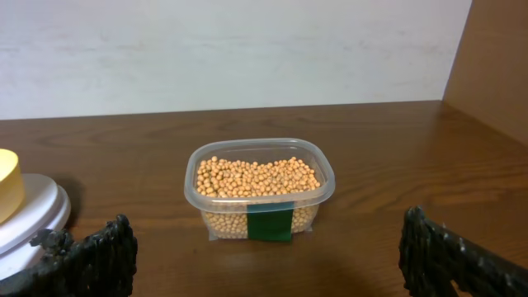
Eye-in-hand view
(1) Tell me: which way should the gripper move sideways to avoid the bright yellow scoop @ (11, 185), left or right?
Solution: right
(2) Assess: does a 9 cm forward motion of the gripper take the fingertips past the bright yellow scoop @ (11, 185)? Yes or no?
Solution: No
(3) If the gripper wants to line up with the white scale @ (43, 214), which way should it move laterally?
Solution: left
